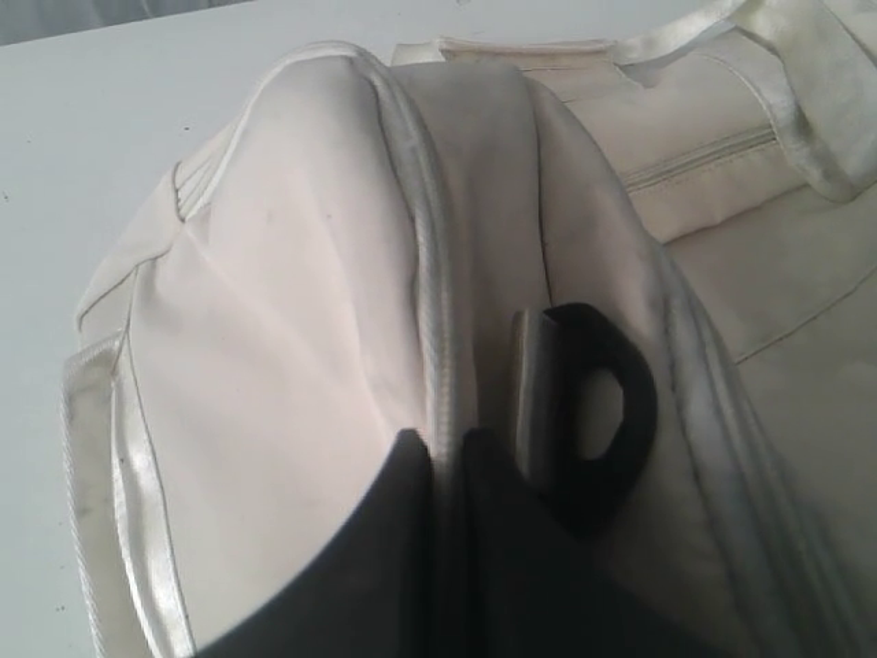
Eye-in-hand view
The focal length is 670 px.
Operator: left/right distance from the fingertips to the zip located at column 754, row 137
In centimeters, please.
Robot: right by 16.2 cm
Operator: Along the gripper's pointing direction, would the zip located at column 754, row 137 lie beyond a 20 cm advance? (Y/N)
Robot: Y
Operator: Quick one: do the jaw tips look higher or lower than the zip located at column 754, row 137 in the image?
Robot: lower
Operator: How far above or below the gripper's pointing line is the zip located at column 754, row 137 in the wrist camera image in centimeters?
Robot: up by 2.6 cm
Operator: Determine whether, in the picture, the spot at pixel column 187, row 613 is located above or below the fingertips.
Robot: below
